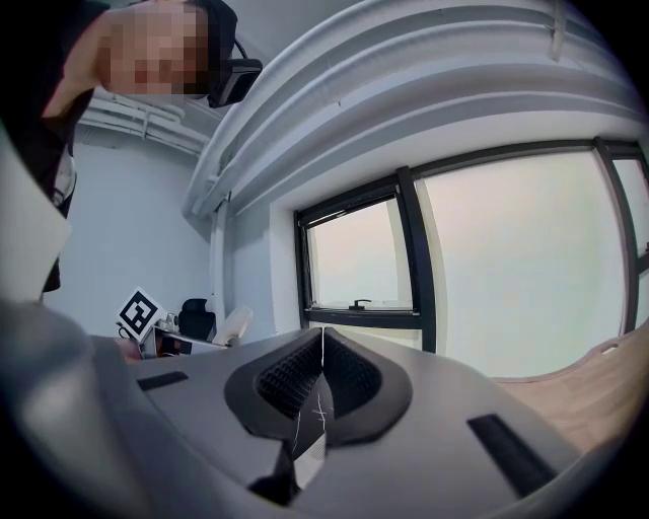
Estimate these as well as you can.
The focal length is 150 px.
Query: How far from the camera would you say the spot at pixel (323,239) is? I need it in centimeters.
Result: The depth is 125 centimeters.
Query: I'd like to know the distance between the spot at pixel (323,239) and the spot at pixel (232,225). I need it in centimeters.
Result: roughly 112 centimeters
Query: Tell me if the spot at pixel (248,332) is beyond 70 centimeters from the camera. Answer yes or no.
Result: Yes.
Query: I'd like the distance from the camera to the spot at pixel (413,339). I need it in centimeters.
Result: 79 centimeters or so.
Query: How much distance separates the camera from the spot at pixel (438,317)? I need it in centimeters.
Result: Estimated at 72 centimeters.
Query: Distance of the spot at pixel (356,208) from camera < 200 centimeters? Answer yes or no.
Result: Yes.
